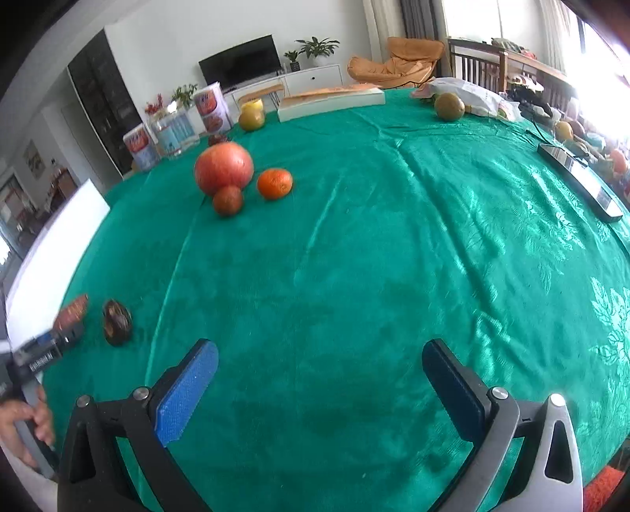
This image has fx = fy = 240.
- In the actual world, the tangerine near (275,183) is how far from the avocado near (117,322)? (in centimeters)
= 20.0
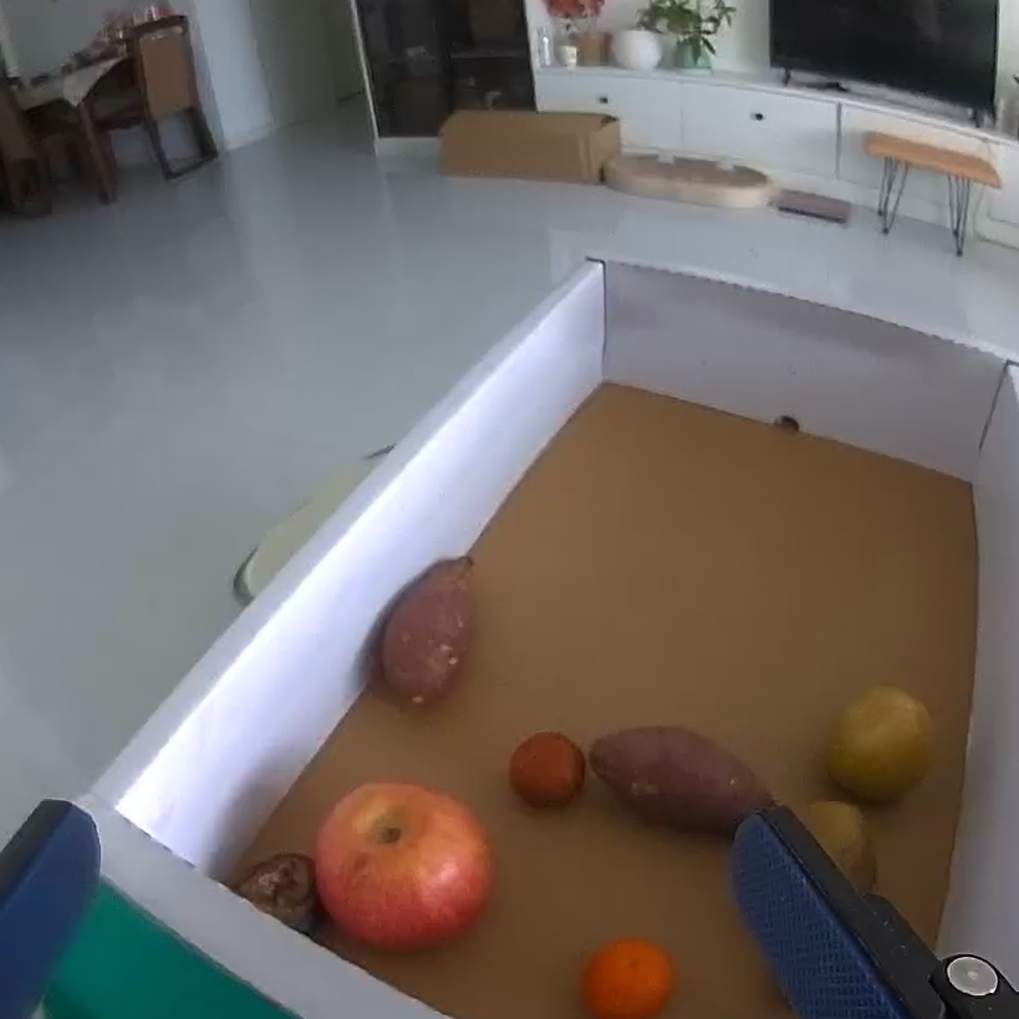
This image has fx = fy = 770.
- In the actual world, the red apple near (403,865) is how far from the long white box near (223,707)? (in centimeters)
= 8.9
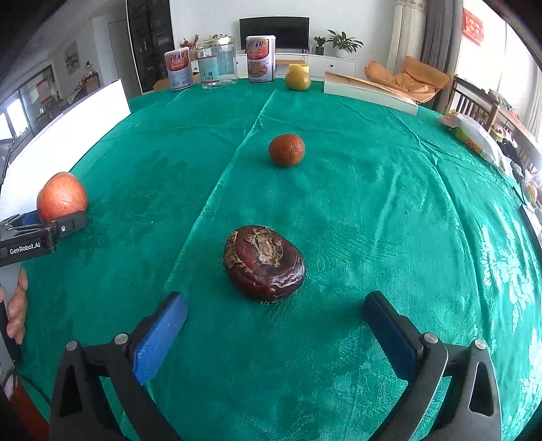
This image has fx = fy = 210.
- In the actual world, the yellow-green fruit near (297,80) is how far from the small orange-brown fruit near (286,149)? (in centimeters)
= 28.3
